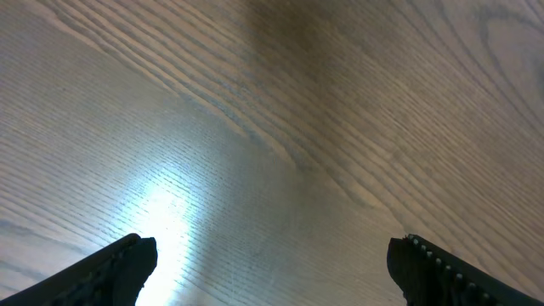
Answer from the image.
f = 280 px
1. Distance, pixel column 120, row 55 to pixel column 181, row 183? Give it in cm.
13.6 cm
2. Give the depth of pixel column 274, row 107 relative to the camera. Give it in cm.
28.8 cm
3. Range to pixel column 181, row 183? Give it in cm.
28.9 cm
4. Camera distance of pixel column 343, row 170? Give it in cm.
31.3 cm
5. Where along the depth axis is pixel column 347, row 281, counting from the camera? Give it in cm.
34.2 cm
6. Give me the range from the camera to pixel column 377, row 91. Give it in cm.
30.2 cm
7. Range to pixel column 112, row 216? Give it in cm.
28.4 cm
